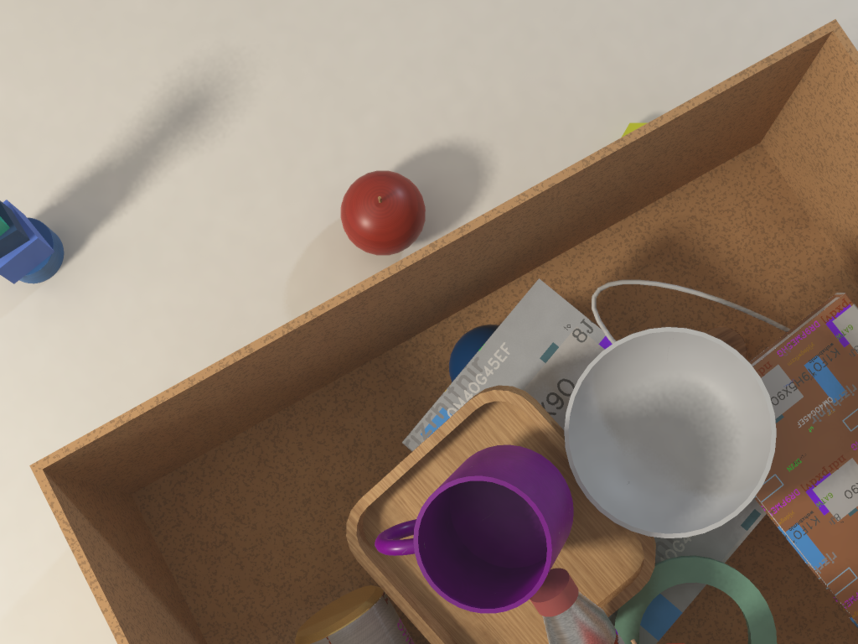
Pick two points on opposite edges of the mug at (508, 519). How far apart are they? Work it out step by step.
True size ≈ 11.5 cm
Edges: (431, 586), (561, 474)
Apparent size = √((561 - 431)² + (586 - 474)²) = 172 px
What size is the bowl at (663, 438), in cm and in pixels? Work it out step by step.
True size ≈ 13.8 cm
Edges: (595, 507), (744, 358)
Apparent size = √((744 - 595)² + (507 - 358)²) = 211 px
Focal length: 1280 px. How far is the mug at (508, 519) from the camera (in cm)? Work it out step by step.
Distance from the camera = focal length × true size / apparent size = 1280 × 11.5 / 172 = 85.6 cm
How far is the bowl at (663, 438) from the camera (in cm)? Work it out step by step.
Distance from the camera = focal length × true size / apparent size = 1280 × 13.8 / 211 = 83.7 cm
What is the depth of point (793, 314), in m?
1.03
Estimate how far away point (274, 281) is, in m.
1.06
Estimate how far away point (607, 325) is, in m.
1.04
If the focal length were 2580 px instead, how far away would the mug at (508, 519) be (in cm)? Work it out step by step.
Distance from the camera = focal length × true size / apparent size = 2580 × 11.5 / 172 = 172.5 cm
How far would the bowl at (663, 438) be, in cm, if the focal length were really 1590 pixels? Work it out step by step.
Distance from the camera = focal length × true size / apparent size = 1590 × 13.8 / 211 = 104.0 cm
